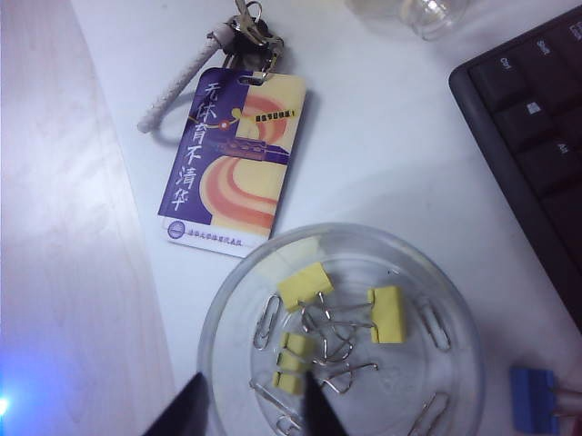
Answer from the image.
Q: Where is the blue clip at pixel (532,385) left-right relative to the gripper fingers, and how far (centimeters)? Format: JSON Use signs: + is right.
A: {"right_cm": 10.8}
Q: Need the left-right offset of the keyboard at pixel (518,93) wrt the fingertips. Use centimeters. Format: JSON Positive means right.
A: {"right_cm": 11.4}
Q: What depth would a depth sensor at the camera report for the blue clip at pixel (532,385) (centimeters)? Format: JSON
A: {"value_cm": 17.5}
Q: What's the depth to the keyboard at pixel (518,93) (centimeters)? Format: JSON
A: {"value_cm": 20.2}
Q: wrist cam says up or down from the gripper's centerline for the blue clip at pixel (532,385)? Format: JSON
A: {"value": "down"}
